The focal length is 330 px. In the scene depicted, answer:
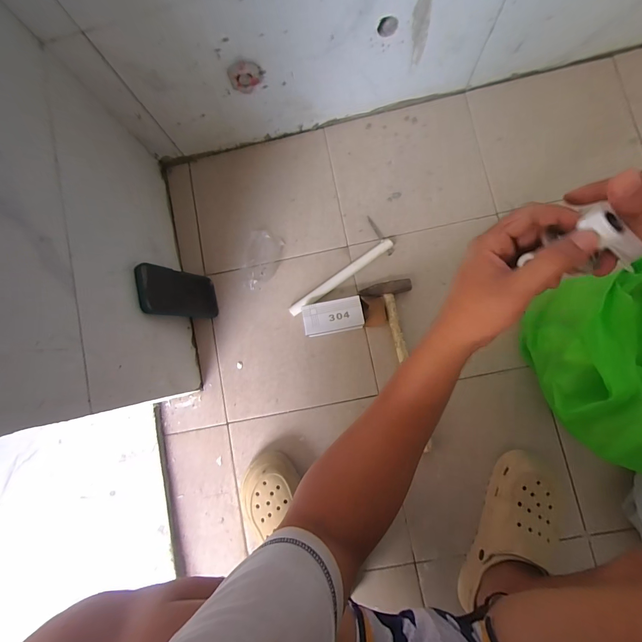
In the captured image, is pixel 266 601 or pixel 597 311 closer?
pixel 266 601

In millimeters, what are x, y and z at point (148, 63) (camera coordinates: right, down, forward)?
(-247, -370, 468)

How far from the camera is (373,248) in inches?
25.22

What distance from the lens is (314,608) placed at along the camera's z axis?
24.3 cm

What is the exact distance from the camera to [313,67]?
542mm

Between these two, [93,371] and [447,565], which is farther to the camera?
[447,565]

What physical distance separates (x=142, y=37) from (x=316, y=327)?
1.583 feet

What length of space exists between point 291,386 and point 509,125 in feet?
2.281

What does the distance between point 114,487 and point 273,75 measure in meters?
0.781

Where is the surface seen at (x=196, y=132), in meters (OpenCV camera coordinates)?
(-0.234, -0.356, 0.613)

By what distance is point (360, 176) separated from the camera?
0.666 metres

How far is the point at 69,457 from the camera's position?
0.625 m

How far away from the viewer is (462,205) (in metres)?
0.655

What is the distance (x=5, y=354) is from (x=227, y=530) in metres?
0.529

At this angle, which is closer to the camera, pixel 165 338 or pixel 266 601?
pixel 266 601

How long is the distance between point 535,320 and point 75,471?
2.894ft

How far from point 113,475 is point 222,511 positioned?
21.4cm

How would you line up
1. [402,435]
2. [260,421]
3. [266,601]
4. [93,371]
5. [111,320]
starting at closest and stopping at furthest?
[266,601] < [402,435] < [93,371] < [111,320] < [260,421]

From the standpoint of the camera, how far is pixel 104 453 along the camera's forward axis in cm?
61.4

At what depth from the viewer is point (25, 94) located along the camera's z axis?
389 mm

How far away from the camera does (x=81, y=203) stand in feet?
1.389

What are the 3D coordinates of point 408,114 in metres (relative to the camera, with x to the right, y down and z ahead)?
(0.182, -0.430, 0.677)

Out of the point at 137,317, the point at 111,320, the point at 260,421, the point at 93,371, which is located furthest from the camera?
the point at 260,421
